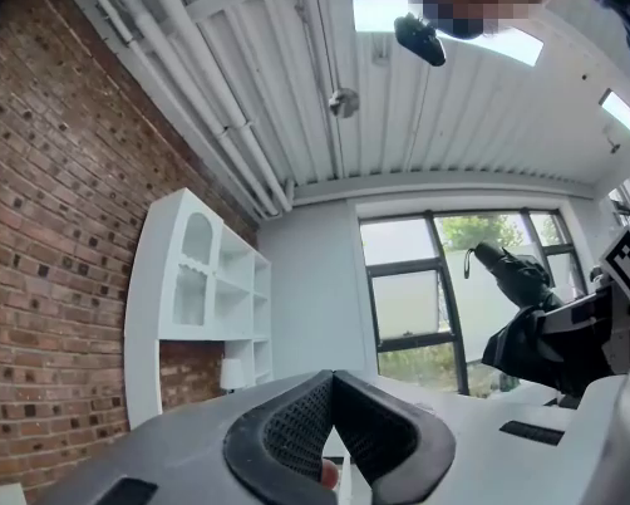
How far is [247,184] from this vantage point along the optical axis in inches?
65.48

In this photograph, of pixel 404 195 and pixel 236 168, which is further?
pixel 404 195

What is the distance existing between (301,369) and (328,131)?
2180 millimetres

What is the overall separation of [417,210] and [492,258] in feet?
7.461

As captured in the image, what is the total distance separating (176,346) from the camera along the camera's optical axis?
2.809 feet

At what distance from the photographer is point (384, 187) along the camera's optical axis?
200.8 centimetres

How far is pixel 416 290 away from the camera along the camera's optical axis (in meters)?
1.956

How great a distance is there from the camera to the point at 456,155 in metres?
1.756

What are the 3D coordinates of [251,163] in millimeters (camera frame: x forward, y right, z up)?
(1515, -530, 747)

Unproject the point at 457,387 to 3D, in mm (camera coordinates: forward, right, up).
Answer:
(1396, 1522, -1408)

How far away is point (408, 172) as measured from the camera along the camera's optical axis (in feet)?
6.630

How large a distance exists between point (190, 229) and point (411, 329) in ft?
6.968

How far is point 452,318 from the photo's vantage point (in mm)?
1651

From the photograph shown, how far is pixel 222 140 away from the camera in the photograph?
1169mm

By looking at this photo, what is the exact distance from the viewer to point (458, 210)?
2164 millimetres

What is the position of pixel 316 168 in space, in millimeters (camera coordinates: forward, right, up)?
(2039, 14, 922)

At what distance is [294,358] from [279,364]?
6.18 inches

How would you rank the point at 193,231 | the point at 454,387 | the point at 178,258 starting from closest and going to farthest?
the point at 178,258 → the point at 193,231 → the point at 454,387

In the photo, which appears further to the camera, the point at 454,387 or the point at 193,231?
the point at 454,387

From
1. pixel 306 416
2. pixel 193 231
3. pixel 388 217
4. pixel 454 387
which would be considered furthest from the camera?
pixel 388 217

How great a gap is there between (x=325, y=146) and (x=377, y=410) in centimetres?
205.5

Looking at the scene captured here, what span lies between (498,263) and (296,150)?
1.930m

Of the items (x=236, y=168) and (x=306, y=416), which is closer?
(x=306, y=416)
